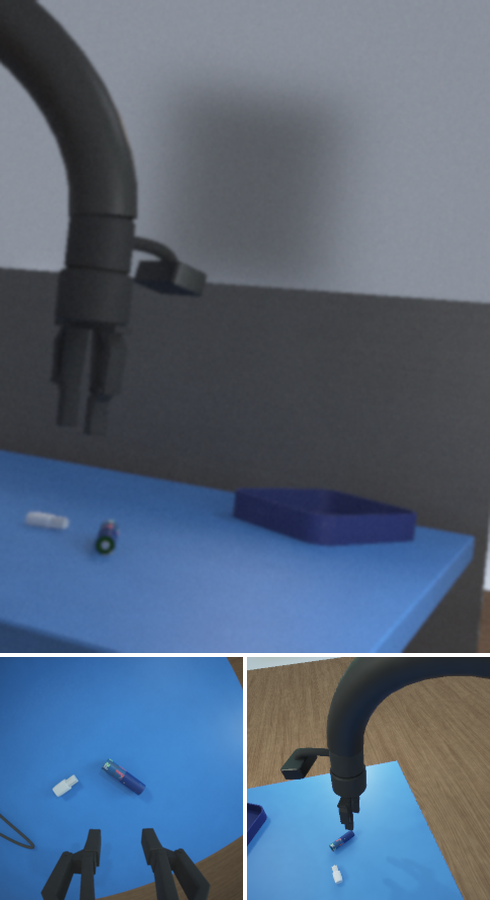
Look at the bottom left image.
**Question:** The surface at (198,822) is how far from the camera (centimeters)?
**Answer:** 26.4

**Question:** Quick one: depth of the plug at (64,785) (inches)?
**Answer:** 9.1

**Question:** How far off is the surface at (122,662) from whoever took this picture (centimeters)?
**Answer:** 21.3

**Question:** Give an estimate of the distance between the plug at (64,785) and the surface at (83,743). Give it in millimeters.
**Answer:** 67

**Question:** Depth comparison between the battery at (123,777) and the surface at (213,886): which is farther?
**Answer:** surface at (213,886)

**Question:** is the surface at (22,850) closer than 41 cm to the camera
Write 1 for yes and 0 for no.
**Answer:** 1

